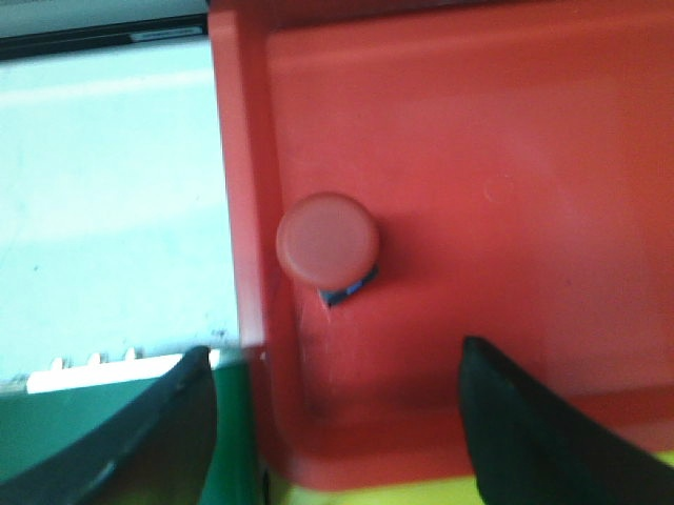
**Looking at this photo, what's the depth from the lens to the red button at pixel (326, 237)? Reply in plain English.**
Close to 19.0cm.

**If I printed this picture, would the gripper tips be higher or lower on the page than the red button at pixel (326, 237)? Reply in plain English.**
The gripper tips are lower in the picture.

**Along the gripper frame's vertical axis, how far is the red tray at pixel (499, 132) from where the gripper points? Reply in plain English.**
The gripper should go 2.8cm up.

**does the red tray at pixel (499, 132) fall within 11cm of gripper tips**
No.

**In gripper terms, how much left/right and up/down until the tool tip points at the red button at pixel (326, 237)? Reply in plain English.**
0.6cm to the left and 0.5cm up.

